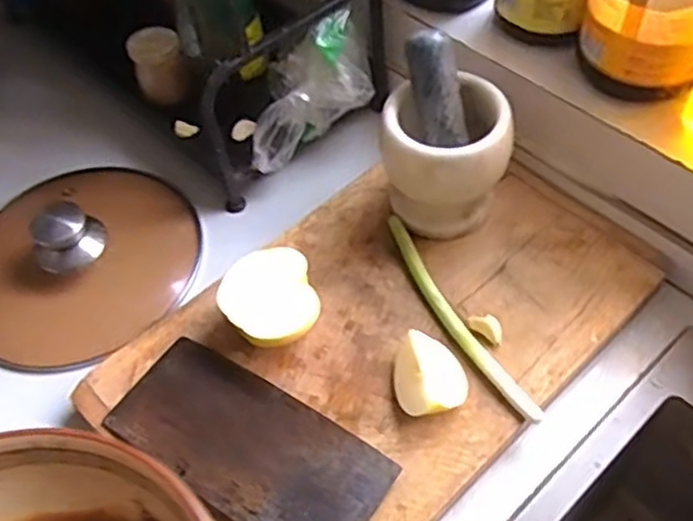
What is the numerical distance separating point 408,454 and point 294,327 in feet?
0.442

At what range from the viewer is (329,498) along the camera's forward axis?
1.653 ft

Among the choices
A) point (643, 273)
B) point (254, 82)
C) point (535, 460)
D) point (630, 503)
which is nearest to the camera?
point (535, 460)

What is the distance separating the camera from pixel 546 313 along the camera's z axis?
602 mm

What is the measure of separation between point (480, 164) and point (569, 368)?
0.599ft

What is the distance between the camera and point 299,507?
0.504m

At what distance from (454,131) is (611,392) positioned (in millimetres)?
259

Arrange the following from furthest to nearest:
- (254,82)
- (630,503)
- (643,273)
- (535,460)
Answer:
(254,82)
(630,503)
(643,273)
(535,460)

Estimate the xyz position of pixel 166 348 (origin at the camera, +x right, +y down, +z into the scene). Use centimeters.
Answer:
(-15.7, 7.7, 60.5)

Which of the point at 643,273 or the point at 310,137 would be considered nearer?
the point at 643,273

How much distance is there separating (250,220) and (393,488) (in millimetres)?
334

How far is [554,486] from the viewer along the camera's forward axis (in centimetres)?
54.3

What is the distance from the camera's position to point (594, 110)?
652 mm

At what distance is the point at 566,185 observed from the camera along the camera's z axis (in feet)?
2.243

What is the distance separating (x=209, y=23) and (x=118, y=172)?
199 mm

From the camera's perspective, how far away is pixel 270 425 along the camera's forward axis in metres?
0.551

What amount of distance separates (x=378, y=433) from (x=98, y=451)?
0.246 meters

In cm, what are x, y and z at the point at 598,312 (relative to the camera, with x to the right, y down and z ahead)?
(21.8, 4.5, 60.2)

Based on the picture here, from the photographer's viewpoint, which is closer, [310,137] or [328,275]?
[328,275]

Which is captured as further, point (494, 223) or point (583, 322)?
point (494, 223)

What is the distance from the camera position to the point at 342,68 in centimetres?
69.8

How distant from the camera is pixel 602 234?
652 mm

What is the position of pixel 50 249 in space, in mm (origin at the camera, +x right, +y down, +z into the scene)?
(-282, -11, 663)
